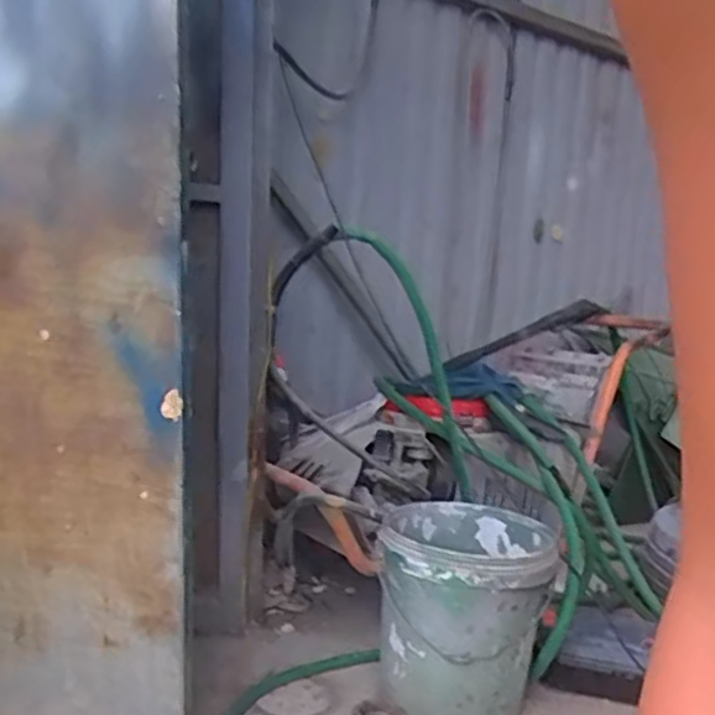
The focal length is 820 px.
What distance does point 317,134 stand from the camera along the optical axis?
1.952 metres

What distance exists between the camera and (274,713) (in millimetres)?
1363

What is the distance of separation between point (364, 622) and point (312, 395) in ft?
2.125

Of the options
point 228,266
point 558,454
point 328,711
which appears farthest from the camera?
point 558,454

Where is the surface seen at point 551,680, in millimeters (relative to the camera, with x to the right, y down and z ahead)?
(369, 613, 1478)

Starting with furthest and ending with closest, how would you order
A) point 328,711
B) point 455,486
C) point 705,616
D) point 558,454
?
point 558,454 → point 455,486 → point 328,711 → point 705,616

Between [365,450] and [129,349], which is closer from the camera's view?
[129,349]

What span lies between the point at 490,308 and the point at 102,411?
1.593 meters

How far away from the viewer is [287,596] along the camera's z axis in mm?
1837

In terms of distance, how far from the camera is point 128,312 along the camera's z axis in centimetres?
116.2

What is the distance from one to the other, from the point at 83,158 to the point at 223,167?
0.444 metres

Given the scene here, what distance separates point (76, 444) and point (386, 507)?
0.777m

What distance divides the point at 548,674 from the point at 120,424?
0.921m

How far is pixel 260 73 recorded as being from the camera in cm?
170.3

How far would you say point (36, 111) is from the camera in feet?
3.852

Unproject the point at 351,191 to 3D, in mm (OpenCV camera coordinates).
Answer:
(-14, -403, 2107)

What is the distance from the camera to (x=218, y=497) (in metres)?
1.644

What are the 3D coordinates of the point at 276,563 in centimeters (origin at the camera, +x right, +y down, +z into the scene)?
(-18.7, 47.4, 183.0)

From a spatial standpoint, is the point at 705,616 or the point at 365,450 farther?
the point at 365,450

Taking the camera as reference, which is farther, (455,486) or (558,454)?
(558,454)

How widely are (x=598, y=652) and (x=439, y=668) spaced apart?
0.351m

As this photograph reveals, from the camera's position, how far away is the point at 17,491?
4.006 feet

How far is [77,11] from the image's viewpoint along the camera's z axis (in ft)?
3.776
